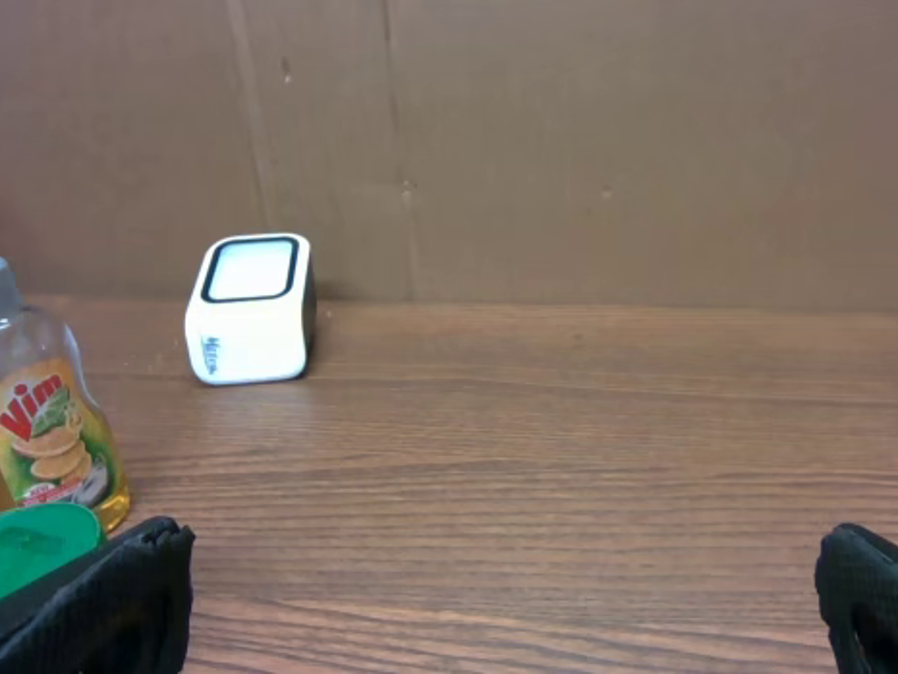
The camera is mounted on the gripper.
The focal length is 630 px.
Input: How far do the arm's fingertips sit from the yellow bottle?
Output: 323 millimeters
